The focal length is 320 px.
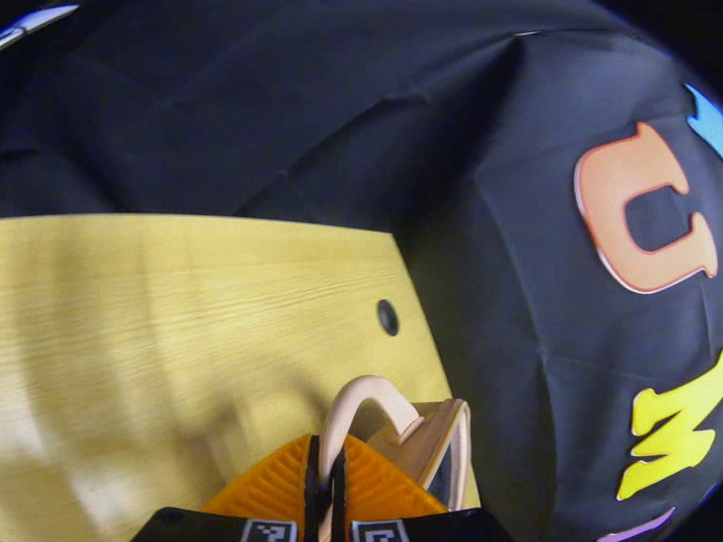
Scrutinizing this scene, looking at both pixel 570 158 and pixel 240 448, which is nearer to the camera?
pixel 240 448

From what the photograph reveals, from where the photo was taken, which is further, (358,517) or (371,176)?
(371,176)

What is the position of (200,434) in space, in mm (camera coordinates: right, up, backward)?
(-85, -97, -127)

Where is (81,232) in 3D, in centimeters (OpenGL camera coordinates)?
(-14.0, 2.9, -10.9)

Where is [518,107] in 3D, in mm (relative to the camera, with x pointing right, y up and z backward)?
(248, 297, -376)

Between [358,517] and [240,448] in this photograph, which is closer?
[358,517]

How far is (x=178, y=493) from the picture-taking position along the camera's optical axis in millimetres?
96

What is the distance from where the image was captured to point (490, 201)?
1.430 feet

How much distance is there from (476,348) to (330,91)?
0.494 metres

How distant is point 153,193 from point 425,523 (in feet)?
1.952

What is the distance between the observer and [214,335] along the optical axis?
163 mm

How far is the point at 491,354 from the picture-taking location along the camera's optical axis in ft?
1.479

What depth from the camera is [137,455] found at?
3.62 inches

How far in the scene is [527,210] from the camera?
0.412 metres

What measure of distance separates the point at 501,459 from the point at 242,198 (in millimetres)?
729

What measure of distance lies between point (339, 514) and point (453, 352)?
448 millimetres

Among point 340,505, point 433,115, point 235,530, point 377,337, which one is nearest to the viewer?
point 235,530

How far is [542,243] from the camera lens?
1.333 ft

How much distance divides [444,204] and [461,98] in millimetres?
205

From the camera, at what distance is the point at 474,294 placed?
462 millimetres

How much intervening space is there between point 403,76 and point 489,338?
1.534ft

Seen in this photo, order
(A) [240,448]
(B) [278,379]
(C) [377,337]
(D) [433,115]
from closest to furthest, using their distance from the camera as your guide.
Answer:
(A) [240,448], (B) [278,379], (C) [377,337], (D) [433,115]

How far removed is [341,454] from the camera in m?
0.108
